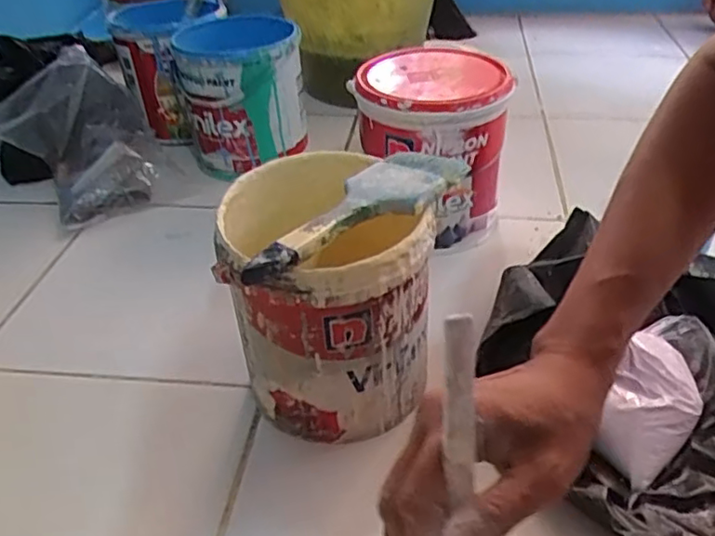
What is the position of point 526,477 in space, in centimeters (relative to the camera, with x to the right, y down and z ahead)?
(7.1, 8.8, 26.0)

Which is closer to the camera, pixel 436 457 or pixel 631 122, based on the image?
pixel 436 457

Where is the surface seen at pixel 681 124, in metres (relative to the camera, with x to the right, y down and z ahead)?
(0.177, -0.078, 0.340)

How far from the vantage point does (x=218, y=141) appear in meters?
0.898

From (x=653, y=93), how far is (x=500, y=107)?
673 mm

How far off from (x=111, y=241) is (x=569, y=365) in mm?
667

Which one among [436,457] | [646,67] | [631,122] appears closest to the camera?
[436,457]

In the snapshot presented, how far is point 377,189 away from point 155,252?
40.8 centimetres

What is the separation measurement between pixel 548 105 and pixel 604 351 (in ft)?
2.978

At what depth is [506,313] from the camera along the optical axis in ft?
1.837

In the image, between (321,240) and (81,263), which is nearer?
(321,240)

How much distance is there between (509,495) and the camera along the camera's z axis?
256 mm

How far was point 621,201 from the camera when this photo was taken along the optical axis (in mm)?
346

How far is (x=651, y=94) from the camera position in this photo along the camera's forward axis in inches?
47.07

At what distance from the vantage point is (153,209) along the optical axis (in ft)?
2.844

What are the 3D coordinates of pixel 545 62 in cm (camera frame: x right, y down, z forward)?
(38.1, -41.6, 127.0)

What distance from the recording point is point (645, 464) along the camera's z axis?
0.497 m

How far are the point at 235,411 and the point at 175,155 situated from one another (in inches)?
20.12

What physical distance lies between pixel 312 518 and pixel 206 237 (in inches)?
17.17

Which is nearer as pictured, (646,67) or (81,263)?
(81,263)

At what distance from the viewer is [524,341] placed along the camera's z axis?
1.760ft

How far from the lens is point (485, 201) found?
75.5 centimetres

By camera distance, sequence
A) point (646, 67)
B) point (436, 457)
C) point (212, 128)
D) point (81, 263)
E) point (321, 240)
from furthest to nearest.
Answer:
point (646, 67)
point (212, 128)
point (81, 263)
point (321, 240)
point (436, 457)
